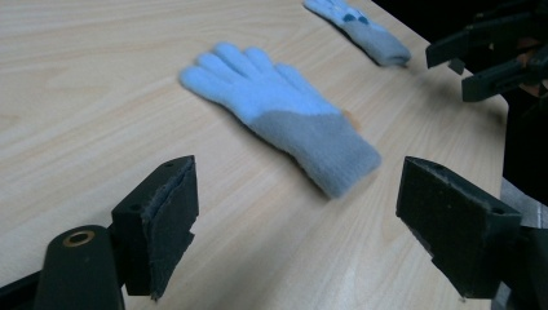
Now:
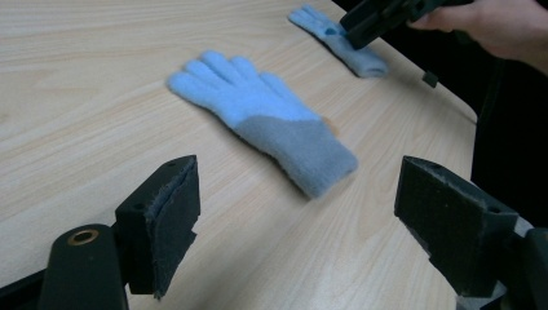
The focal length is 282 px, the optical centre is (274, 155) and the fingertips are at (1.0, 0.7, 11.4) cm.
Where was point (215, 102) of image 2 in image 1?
[229, 97]
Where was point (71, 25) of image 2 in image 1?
[80, 20]
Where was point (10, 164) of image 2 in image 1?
[21, 168]
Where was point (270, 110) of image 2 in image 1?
[287, 104]
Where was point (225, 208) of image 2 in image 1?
[241, 210]
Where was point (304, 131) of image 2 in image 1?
[323, 126]
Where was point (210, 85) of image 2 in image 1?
[223, 79]
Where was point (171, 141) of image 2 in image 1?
[184, 140]
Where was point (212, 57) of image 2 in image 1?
[225, 49]
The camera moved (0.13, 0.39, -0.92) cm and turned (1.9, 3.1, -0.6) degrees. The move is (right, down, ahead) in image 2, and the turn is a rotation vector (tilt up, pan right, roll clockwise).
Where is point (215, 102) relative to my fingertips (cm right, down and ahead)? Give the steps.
Same point in image 1: (229, 97)
Lens distortion: small
Without the rotation = (229, 97) rotated by (-1.9, -3.1, 0.6) degrees = (214, 106)
Shift in y = 106 - 102 = 4 px, too small to triangulate
Estimated depth: about 17.6 cm
Right of the camera = (x - centre x) * depth / focal length = (215 - 274) * 17.6 / 282 = -3.7 cm
Down from the camera = (y - centre y) * depth / focal length = (102 - 155) * 17.6 / 282 = -3.3 cm
Offset = (right, down, depth) - fingertips = (-3.7, -3.3, 17.6) - (1.0, 0.7, 11.4) = (-4.7, -4.0, 6.2) cm
Is that point where the fingertips would close? no
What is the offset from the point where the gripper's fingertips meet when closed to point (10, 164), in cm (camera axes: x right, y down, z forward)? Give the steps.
Same point in image 1: (21, 168)
Lens distortion: small
Without the rotation = (21, 168) rotated by (-1.9, -3.1, 0.6) degrees = (-9, 175)
Shift in x = -9 - 10 = -19 px
Pixels from centre = -9 - 274 = -283 px
Depth = (focal length * move right - pixels from centre * move ahead) / shift = (282 * 0.13 - (-283) * (-0.92)) / (-19) = (36.66 - 260.36) / (-19) = -223.7 / (-19) = 11.8 cm
Right of the camera: about -11.2 cm
Down from the camera: about 0.4 cm
Offset = (right, down, depth) - fingertips = (-11.2, 0.4, 11.8) - (1.0, 0.7, 11.4) = (-12.2, -0.3, 0.4) cm
Is that point where the fingertips would close? no
